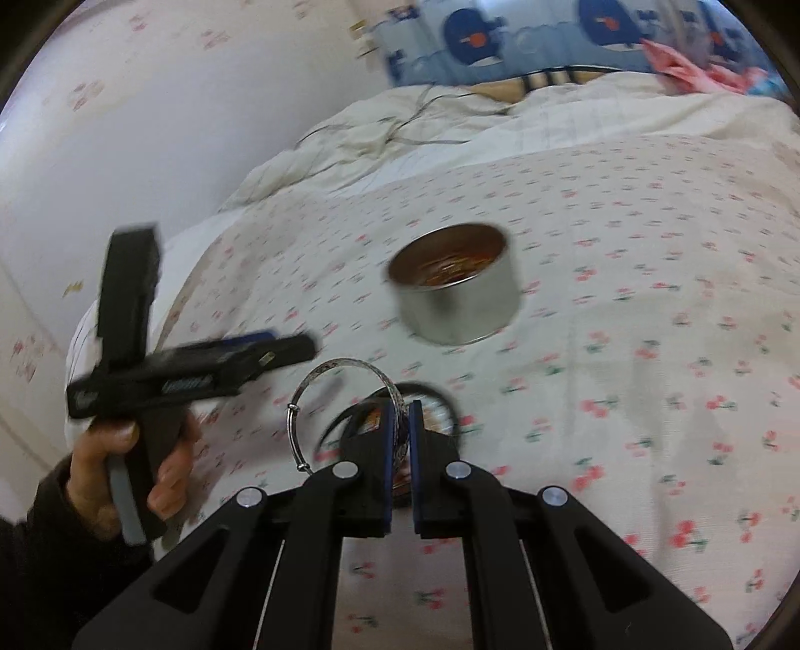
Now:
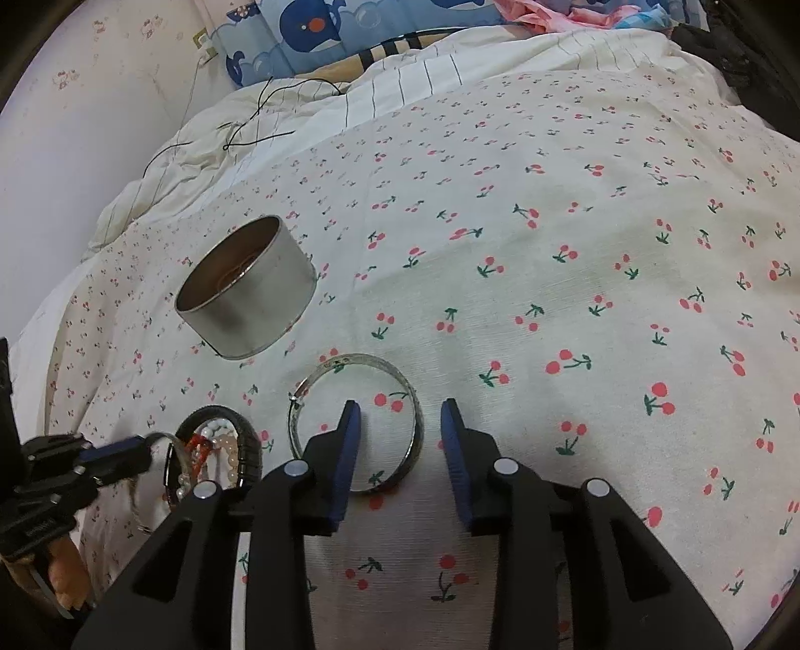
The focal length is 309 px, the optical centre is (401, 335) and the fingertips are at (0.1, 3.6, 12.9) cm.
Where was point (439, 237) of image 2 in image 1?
[641, 284]
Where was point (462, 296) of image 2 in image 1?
[662, 335]
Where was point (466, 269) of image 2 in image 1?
[665, 316]
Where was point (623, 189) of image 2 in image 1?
[766, 279]
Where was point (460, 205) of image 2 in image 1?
[654, 262]
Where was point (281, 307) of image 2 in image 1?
[495, 309]
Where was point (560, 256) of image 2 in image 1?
[725, 324]
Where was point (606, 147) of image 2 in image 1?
[755, 235]
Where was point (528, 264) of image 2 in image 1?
[707, 324]
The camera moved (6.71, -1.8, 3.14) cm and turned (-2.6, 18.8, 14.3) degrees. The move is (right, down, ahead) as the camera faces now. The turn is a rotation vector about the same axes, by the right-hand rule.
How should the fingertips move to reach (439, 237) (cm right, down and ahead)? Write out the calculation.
Same point in image 1: (641, 284)
Lens distortion: too large to triangulate
Depth ≈ 16.3 cm
Right of the camera ≈ 2.1 cm
Down from the camera ≈ -5.4 cm
Offset = (right, down, depth) − fingertips = (2.1, -5.4, 16.3) − (0.1, 3.6, 12.9) = (2.0, -9.0, 3.4) cm
Between the fingers? no
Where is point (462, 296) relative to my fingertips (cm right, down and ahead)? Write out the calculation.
Same point in image 1: (662, 335)
Lens distortion: too large to triangulate
Depth ≈ 13.8 cm
Right of the camera = (x − centre x) × depth / focal length = (462 − 401) × 13.8 / 309 = 2.7 cm
Down from the camera = (y − centre y) × depth / focal length = (296 − 335) × 13.8 / 309 = -1.7 cm
Offset = (right, down, depth) − fingertips = (2.7, -1.7, 13.8) − (0.1, 3.6, 12.9) = (2.6, -5.3, 0.9) cm
Between the fingers? no
